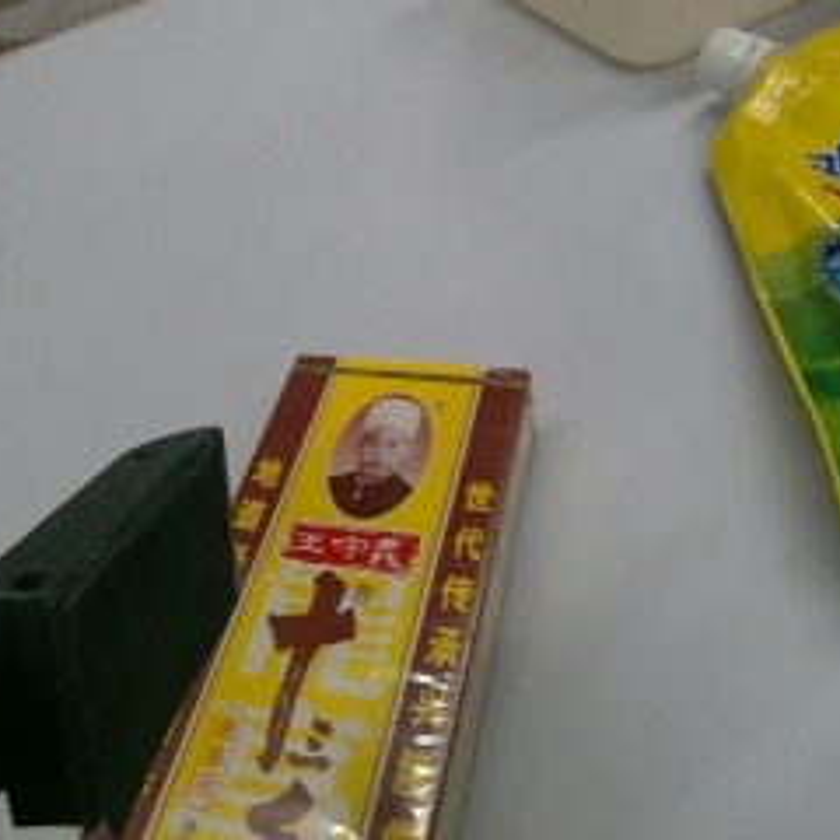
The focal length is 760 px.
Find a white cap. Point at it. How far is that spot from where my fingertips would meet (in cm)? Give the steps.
Where the fingertips would meet: pixel (527, 470), depth ≈ 11.4 cm
White cap: pixel (736, 50), depth ≈ 25.1 cm
Forward = object depth - fingertip depth = 25.1 - 11.4 = 13.7 cm
Right of the fingertips ≈ 8.1 cm
Down from the fingertips ≈ -13.0 cm
Total distance = √(forward² + right² + down²) = √(13.7² + 8.1² + (-13.0)²) = 20.5 cm
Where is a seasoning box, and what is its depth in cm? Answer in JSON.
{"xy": [323, 726], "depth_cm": 13.2}
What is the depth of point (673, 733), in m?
0.15
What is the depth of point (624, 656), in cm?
15.7
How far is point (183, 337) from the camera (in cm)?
23.3
